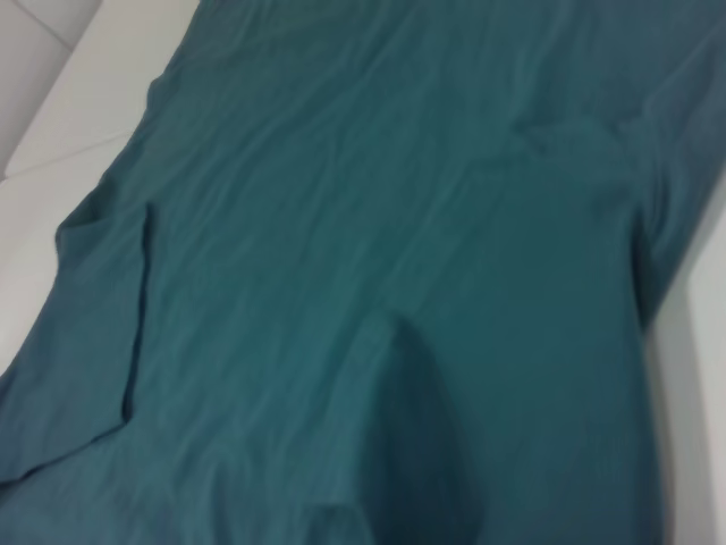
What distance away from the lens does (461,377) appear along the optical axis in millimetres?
260

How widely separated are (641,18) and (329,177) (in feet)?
0.57

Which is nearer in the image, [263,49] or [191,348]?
[191,348]

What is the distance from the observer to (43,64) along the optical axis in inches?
35.58

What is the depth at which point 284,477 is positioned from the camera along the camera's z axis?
0.939 ft

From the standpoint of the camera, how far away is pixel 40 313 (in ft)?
1.67

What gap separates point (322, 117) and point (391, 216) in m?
0.12

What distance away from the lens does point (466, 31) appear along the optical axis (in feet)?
1.25

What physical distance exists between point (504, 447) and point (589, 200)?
102 millimetres

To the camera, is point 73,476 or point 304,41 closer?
point 73,476

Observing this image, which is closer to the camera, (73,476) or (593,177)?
(593,177)

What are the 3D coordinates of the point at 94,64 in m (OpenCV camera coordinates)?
(-0.320, -0.247, 0.811)

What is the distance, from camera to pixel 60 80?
86.8cm

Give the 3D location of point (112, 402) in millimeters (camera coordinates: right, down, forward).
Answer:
(-146, 72, 395)

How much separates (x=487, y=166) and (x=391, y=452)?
13.7 centimetres

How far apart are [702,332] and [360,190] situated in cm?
19.0

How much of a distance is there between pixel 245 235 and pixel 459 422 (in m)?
0.20

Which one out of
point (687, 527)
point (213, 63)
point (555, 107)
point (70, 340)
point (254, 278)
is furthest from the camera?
point (213, 63)

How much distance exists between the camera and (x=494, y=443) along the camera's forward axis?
0.781 feet

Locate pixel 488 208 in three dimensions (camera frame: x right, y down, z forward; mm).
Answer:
(52, -29, 299)

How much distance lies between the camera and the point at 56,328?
1.584 feet

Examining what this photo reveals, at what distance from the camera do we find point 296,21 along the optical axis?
52.2 cm

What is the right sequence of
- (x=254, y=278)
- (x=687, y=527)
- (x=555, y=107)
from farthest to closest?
(x=254, y=278) → (x=555, y=107) → (x=687, y=527)
